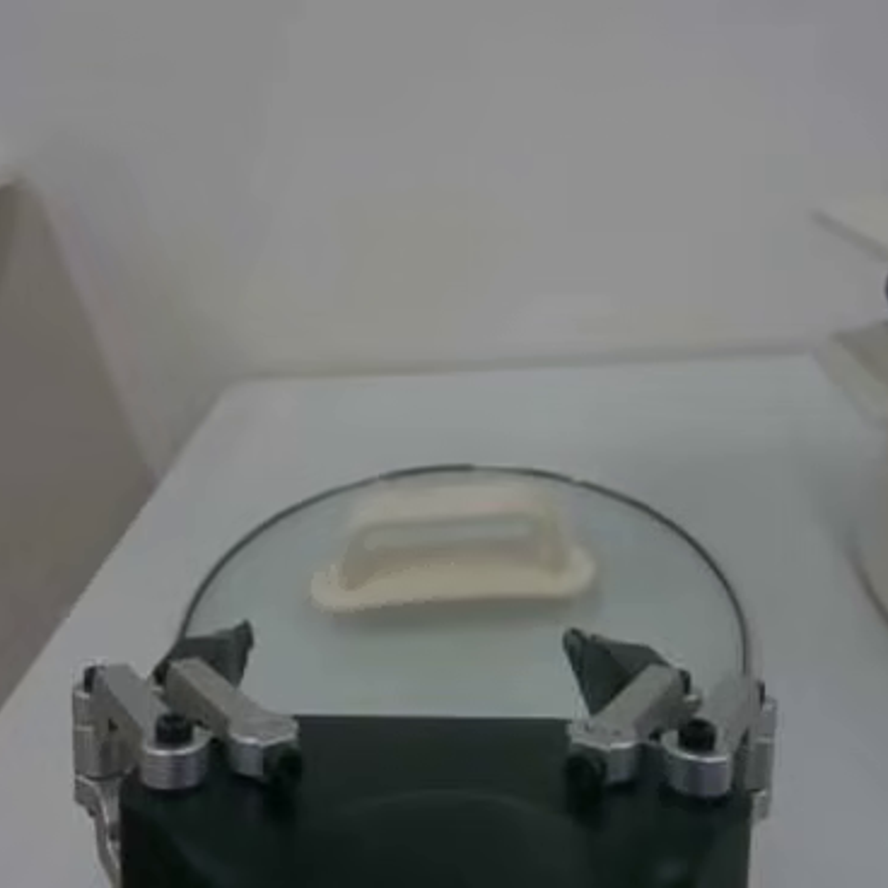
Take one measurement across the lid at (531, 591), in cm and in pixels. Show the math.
True span: about 28.9 cm
Opposite edges: (199, 591), (729, 591)
Span in the image = 729 - 199 = 530 px
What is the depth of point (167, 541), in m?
0.508
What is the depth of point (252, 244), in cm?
66.7
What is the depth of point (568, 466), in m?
0.530
